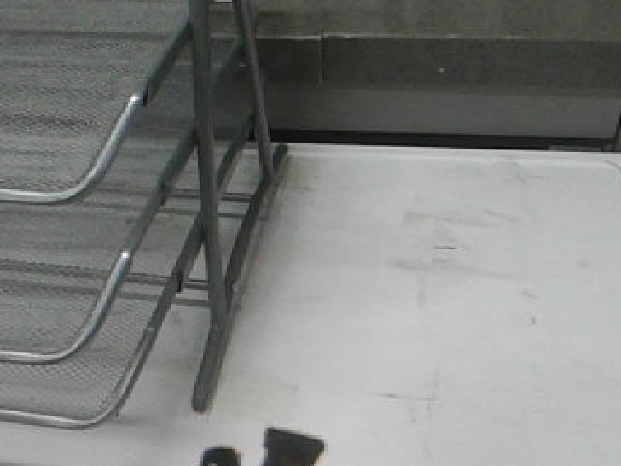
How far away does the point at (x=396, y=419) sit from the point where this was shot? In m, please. Around 0.463 m.
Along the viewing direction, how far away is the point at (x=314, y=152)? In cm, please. Around 69.0 cm.
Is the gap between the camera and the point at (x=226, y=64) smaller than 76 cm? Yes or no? Yes.
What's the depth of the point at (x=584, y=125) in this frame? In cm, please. Around 66.7 cm.
